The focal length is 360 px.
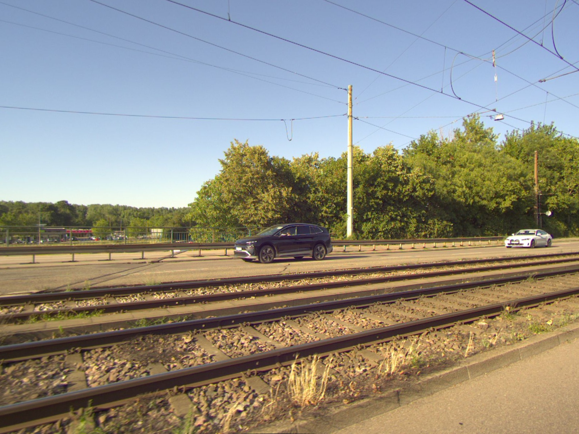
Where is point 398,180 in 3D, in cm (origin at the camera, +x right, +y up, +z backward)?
(949, 305, -3150)

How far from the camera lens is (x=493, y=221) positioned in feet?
141

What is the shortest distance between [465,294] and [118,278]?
26.7 feet

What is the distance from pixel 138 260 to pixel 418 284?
36.1 feet

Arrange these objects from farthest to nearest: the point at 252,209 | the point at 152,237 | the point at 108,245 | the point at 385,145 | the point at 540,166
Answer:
the point at 540,166 > the point at 385,145 > the point at 252,209 > the point at 152,237 > the point at 108,245

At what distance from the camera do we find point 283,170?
2854cm

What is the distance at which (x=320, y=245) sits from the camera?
16.2 m

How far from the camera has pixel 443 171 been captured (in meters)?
38.4

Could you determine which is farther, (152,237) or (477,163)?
(477,163)

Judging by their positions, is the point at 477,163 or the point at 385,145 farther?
the point at 477,163

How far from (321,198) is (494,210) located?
83.6 feet

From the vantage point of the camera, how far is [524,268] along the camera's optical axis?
10777 millimetres

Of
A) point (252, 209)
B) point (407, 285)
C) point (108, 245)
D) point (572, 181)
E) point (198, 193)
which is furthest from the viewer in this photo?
point (572, 181)

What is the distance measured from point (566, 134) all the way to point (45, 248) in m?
70.2

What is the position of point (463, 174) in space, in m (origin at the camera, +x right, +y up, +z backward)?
(18.99, 4.45, -39.71)

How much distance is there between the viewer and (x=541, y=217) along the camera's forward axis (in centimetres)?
5262

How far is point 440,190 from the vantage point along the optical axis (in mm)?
34392

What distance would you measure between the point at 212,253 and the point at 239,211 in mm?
9384

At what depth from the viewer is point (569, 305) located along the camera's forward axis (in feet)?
19.2

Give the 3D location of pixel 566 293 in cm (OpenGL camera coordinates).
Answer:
(545, -145, -718)

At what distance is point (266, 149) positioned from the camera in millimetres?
27834

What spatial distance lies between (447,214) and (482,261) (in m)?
27.3

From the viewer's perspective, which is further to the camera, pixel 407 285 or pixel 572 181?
pixel 572 181
